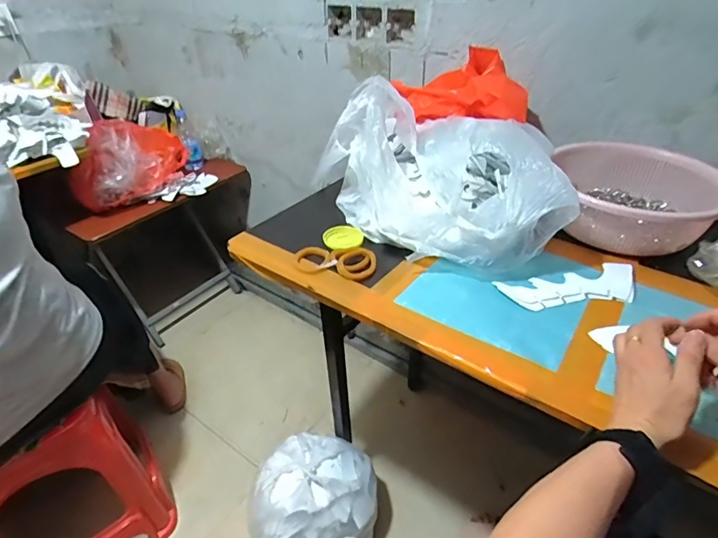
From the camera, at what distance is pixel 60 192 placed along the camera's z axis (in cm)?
123.9

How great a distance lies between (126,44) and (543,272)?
173.9 centimetres

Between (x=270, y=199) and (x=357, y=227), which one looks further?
(x=270, y=199)

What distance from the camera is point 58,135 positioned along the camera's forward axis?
1.140m

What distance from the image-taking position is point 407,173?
81.9 centimetres

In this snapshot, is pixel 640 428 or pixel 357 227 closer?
pixel 640 428

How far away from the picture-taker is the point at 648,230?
0.632 m

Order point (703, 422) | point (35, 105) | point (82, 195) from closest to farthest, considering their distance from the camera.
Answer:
point (703, 422) < point (35, 105) < point (82, 195)

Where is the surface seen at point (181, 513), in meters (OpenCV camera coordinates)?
(-0.447, 0.616, 1.117)

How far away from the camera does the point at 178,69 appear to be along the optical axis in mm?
1567

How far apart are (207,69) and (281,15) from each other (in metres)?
0.413

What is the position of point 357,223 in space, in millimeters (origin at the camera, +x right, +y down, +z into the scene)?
(-3, -82, 799)

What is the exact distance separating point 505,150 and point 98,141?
3.746 ft

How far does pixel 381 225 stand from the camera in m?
0.701

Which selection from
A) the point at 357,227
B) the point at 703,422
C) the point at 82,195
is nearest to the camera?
the point at 703,422

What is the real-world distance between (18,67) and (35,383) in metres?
1.175

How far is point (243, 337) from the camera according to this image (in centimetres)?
163.0

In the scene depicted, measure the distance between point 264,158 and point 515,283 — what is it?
1147mm

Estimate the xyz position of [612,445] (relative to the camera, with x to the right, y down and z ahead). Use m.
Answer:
(0.219, 0.153, 0.383)

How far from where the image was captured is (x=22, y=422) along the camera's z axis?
761mm

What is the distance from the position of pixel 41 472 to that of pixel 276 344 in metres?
0.828

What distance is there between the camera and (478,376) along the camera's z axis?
523 millimetres

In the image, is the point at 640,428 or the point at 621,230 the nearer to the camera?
the point at 640,428
